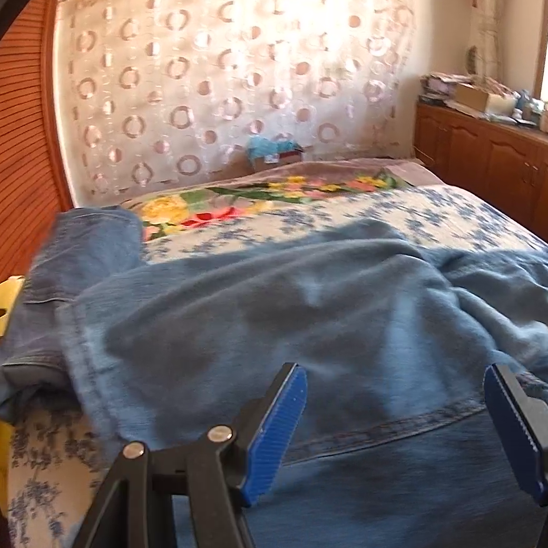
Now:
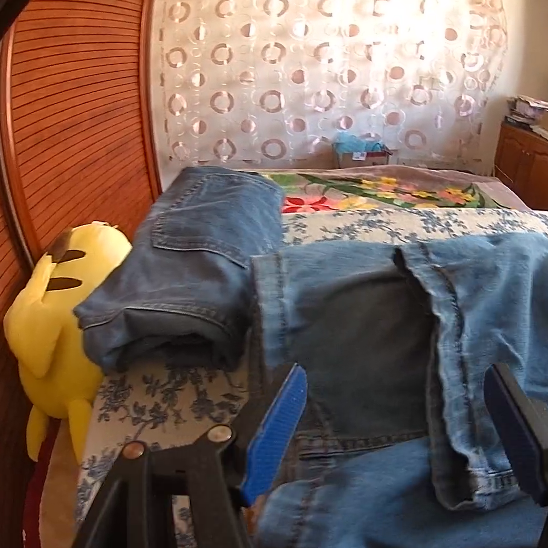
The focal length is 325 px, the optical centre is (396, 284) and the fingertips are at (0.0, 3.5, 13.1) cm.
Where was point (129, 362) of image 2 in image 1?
[24, 411]
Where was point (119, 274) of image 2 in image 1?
[6, 333]
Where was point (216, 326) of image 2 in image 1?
[59, 372]
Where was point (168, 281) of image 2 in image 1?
[34, 334]
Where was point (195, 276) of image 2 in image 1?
[51, 326]
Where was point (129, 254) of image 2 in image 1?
[11, 313]
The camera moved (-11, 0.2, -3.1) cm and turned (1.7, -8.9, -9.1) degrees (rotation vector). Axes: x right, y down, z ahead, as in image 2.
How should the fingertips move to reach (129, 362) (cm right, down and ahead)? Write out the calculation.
Match in image 1: (24, 411)
Lens distortion: too large to triangulate
Depth ≈ 20.6 cm
Right of the camera ≈ -23.4 cm
Down from the camera ≈ 6.8 cm
From the fingertips = (right, down, depth) − fingertips = (-23.4, 6.8, 20.6) − (0.0, 3.5, 13.1) = (-23.4, 3.3, 7.5) cm
Is that point where the fingertips would close? no
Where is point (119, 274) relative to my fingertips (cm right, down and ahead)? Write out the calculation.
Match in image 1: (6, 333)
Lens distortion: too large to triangulate
Depth ≈ 20.7 cm
Right of the camera ≈ -24.3 cm
Down from the camera ≈ -0.9 cm
From the fingertips = (right, down, depth) − fingertips = (-24.3, -0.9, 20.7) − (0.0, 3.5, 13.1) = (-24.3, -4.4, 7.6) cm
Is that point where the fingertips would close? no
